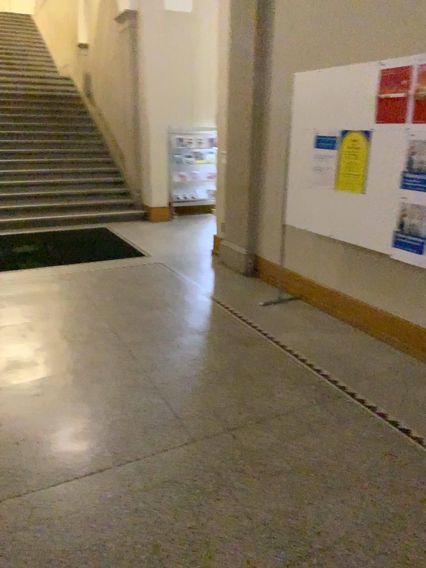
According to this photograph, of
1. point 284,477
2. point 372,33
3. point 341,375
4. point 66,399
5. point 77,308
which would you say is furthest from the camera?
point 77,308

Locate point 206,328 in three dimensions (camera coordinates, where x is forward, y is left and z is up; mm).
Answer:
(3744, 46, -403)

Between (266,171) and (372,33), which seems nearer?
(372,33)

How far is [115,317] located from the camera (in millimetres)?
3924

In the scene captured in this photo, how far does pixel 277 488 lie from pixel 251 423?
0.49m

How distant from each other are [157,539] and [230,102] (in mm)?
4224

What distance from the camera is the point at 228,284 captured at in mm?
4777

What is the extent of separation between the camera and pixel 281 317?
13.1ft

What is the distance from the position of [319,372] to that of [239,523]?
1385 mm

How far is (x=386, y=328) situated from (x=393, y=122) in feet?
4.82

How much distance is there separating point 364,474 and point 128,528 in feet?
3.54

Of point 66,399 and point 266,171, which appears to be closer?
point 66,399

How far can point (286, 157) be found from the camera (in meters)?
4.12

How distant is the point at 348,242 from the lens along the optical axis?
3.36 m

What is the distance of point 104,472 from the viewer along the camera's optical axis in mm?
2158

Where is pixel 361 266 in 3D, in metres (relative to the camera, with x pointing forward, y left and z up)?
(3.70, -1.18, 0.09)

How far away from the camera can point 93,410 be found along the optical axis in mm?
2627

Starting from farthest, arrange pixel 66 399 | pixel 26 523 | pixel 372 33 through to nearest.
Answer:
pixel 372 33
pixel 66 399
pixel 26 523

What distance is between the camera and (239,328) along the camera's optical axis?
3.76 m

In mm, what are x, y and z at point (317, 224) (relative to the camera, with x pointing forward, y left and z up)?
(3639, -814, 415)

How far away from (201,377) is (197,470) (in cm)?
87

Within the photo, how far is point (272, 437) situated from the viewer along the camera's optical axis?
2.43 meters

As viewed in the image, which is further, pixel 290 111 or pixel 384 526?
pixel 290 111
